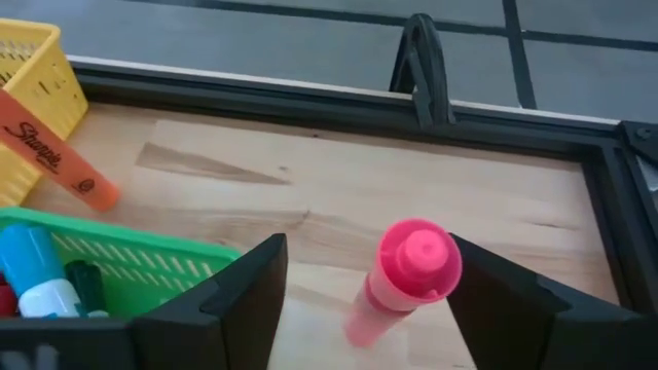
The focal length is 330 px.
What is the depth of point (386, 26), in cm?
163.7
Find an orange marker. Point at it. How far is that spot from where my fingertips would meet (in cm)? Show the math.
Where the fingertips would meet: pixel (362, 243), depth ≈ 10.9 cm
Orange marker: pixel (28, 138), depth ≈ 14.6 cm
Ahead = object depth - fingertip depth = 14.6 - 10.9 = 3.7 cm
Right of the fingertips ≈ -14.4 cm
Down from the fingertips ≈ -4.0 cm
Straight-line distance = √(ahead² + right² + down²) = √(3.7² + (-14.4)² + (-4.0)²) = 15.4 cm
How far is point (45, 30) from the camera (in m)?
0.197
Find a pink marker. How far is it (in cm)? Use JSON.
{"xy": [412, 279], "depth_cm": 6.8}
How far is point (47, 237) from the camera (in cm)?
13.5
